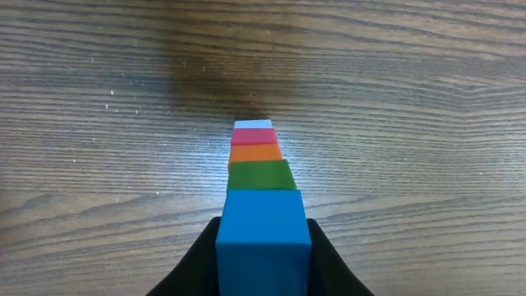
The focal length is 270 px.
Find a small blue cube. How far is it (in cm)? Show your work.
Location: (264, 243)
Opposite edges: (216, 242), (311, 242)
Size in pixels = 311 - 216 = 95 px
Physical size ~ 2.6 cm
Depth = focal length * physical size / size in pixels = 270 * 2.6 / 95 = 7.4 cm
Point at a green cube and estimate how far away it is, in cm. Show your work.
Location: (255, 175)
Opposite edges: (229, 175), (291, 174)
Size in pixels = sqrt((291 - 229)**2 + (175 - 174)**2) = 62 px
Physical size ~ 2.4 cm
Depth = focal length * physical size / size in pixels = 270 * 2.4 / 62 = 10.5 cm
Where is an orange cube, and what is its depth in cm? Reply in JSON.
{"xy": [261, 152], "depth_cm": 12.6}
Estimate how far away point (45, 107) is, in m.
0.187
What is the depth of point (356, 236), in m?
0.234
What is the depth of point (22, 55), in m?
0.175
